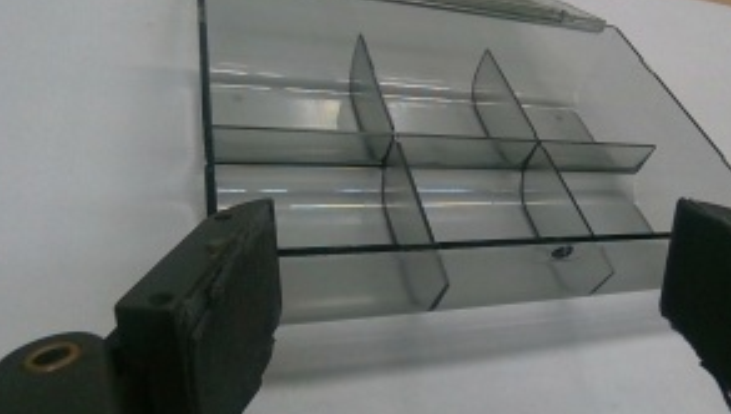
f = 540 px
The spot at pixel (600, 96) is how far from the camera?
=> 9.9 inches
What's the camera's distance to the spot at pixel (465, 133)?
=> 9.3 inches
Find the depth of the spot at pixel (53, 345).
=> 2.6 inches
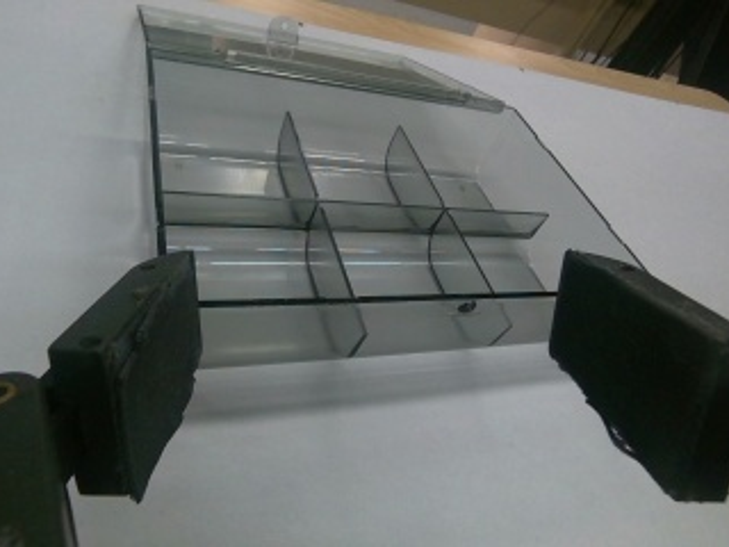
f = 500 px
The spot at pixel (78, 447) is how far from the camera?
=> 2.4 inches
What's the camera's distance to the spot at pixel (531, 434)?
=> 7.4 inches
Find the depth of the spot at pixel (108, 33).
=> 10.7 inches
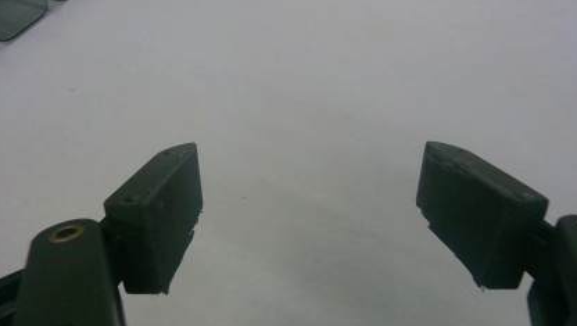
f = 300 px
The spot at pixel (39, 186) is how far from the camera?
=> 6.9 inches
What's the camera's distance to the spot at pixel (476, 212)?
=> 3.0 inches
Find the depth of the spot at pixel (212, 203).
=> 6.5 inches
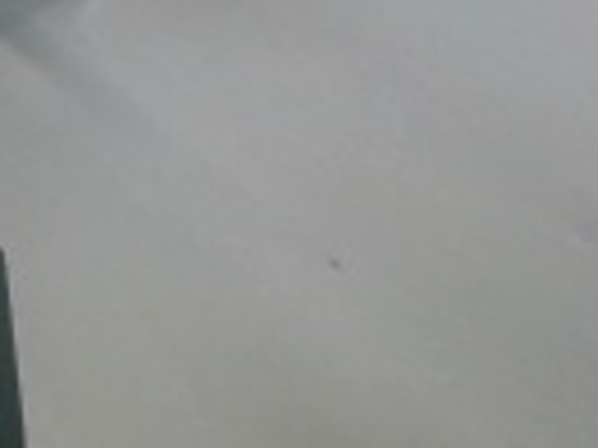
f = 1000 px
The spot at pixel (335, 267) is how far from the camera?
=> 7.0 inches
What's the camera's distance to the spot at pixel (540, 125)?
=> 7.7 inches
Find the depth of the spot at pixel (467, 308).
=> 6.8 inches
